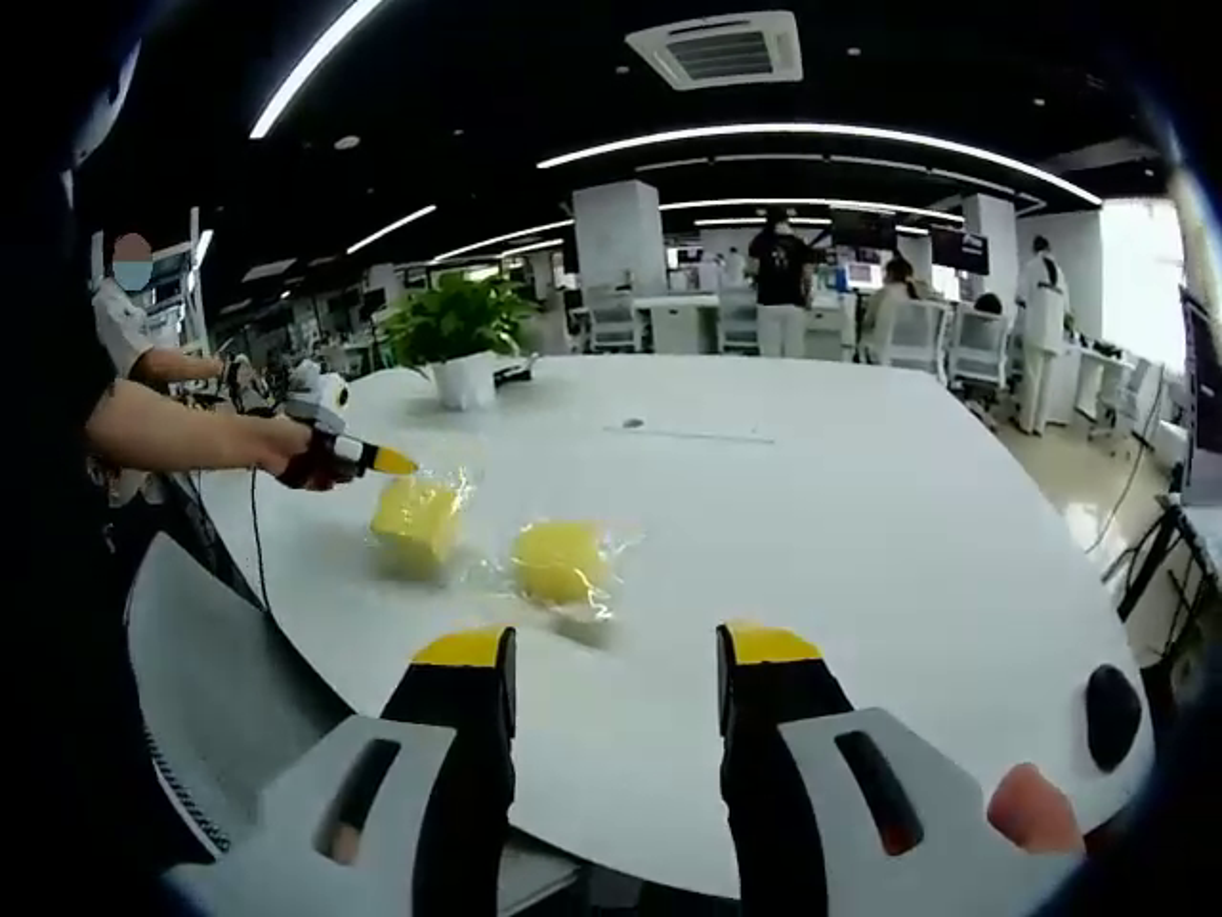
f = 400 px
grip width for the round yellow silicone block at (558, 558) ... 8.1 centimeters
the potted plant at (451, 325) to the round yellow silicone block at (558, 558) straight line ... 66.1 centimeters
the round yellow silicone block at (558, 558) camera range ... 33.0 centimeters
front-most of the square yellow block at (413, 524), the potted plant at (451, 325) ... the square yellow block
